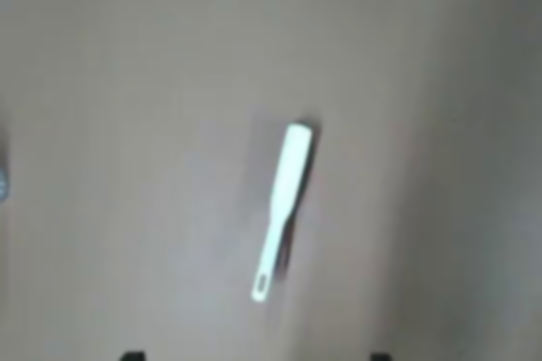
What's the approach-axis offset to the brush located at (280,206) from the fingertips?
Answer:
Looks like 0.440 metres.
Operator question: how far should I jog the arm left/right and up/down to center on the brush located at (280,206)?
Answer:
0.002 metres right and 0.041 metres up, then it's aligned.
